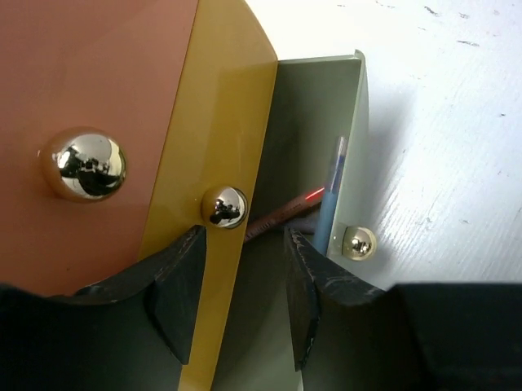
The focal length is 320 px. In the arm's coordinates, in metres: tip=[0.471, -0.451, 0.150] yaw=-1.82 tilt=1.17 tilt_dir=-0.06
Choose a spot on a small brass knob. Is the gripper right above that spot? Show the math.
Small brass knob: at (224, 206)
Going straight down, the gripper lands at: (317, 254)
Offset right in the image: about -0.006 m
Offset up in the image: about 0.013 m
Image right, in the arm's axes = (cos(yaw), sin(yaw)) = (cos(-1.82), sin(-1.82)) = (-0.247, -0.969)
Image up, in the arm's axes = (-sin(yaw), cos(yaw)) = (0.969, -0.247)
Move = offset right * image right + offset up * image up = -0.006 * (-0.247, -0.969) + 0.013 * (0.969, -0.247) = (0.014, 0.003) m
New position = tip + move = (0.471, -0.451) + (0.014, 0.003) = (0.485, -0.448) m
Distance to move = sqrt(0.014^2 + 0.003^2) = 0.014 m
Lined up (within 0.02 m)? 0.014 < 0.02, so yes
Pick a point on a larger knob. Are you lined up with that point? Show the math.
Larger knob: at (84, 164)
Going straight down, the gripper lands at: (317, 254)
Offset right in the image: about -0.010 m
Offset up in the image: about 0.010 m
Image right, in the arm's axes = (cos(yaw), sin(yaw)) = (cos(-1.82), sin(-1.82)) = (-0.247, -0.969)
Image up, in the arm's axes = (-sin(yaw), cos(yaw)) = (0.969, -0.247)
Move = offset right * image right + offset up * image up = -0.010 * (-0.247, -0.969) + 0.010 * (0.969, -0.247) = (0.012, 0.007) m
New position = tip + move = (0.471, -0.451) + (0.012, 0.007) = (0.483, -0.444) m
Distance to move = sqrt(0.012^2 + 0.007^2) = 0.014 m
Lined up (within 0.02 m)? 0.014 < 0.02, so yes
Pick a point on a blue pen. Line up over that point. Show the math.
Blue pen: at (330, 195)
Going straight down, the gripper lands at: (317, 254)
Offset right in the image: about 0.033 m
Offset up in the image: about 0.024 m
Image right, in the arm's axes = (cos(yaw), sin(yaw)) = (cos(-1.82), sin(-1.82)) = (-0.247, -0.969)
Image up, in the arm's axes = (-sin(yaw), cos(yaw)) = (0.969, -0.247)
Move = offset right * image right + offset up * image up = 0.033 * (-0.247, -0.969) + 0.024 * (0.969, -0.247) = (0.015, -0.038) m
New position = tip + move = (0.471, -0.451) + (0.015, -0.038) = (0.486, -0.489) m
Distance to move = sqrt(0.015^2 + (-0.038)^2) = 0.041 m
Lined up to begin with (within 0.02 m)? 0.041 >= 0.02, so no
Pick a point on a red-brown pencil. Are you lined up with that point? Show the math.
Red-brown pencil: at (285, 213)
Going straight down, the gripper lands at: (317, 254)
Offset right in the image: about -0.011 m
Offset up in the image: about 0.026 m
Image right, in the arm's axes = (cos(yaw), sin(yaw)) = (cos(-1.82), sin(-1.82)) = (-0.247, -0.969)
Image up, in the arm's axes = (-sin(yaw), cos(yaw)) = (0.969, -0.247)
Move = offset right * image right + offset up * image up = -0.011 * (-0.247, -0.969) + 0.026 * (0.969, -0.247) = (0.028, 0.004) m
New position = tip + move = (0.471, -0.451) + (0.028, 0.004) = (0.499, -0.447) m
Distance to move = sqrt(0.028^2 + 0.004^2) = 0.028 m
Lined up (within 0.02 m)? 0.028 >= 0.02, so no
